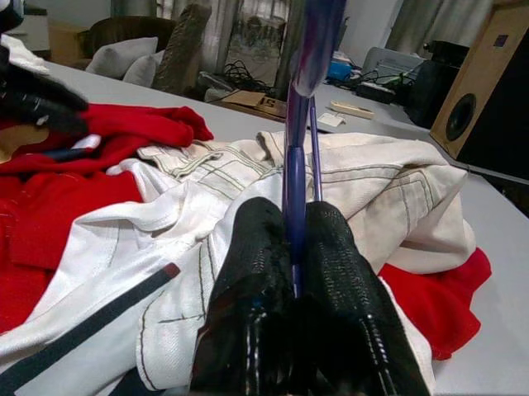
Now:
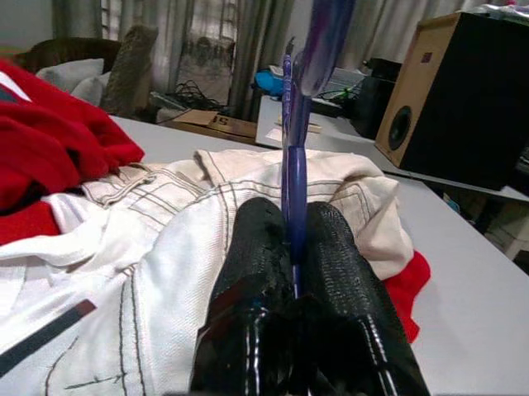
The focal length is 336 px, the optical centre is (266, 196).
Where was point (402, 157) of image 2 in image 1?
[460, 149]
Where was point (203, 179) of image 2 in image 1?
[265, 159]
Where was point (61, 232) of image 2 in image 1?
[143, 200]
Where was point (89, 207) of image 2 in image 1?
[164, 178]
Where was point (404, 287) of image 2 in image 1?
[463, 281]
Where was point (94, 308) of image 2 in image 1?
[179, 271]
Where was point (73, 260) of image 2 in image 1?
[157, 226]
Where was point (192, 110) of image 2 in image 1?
[240, 91]
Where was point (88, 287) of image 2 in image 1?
[173, 252]
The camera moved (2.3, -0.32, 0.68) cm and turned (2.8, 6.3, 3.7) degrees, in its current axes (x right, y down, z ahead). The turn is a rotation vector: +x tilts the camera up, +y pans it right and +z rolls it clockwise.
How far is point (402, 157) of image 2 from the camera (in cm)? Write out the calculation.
In image 1: (460, 149)
Lens distortion: small
Corrected for the turn = (460, 149) rotated by (-2.8, -6.3, -3.7) degrees = (410, 157)
Parallax in x = 410 - 402 = 8 px, too small to triangulate
Depth ~ 78.4 cm
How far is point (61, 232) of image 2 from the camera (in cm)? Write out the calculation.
In image 1: (143, 200)
Lens distortion: small
Corrected for the turn = (143, 200) rotated by (-2.8, -6.3, -3.7) degrees = (100, 227)
Parallax in x = 100 - 61 = 39 px
Pixels from centre = 100 - 266 = -166 px
Depth = (focal length * move right - pixels from centre * move ahead) / parallax = (336 * 2.3 - (-166) * 0.68) / 39 = (772.8 - (-112.88)) / 39 = 885.68 / 39 = 22.7 cm
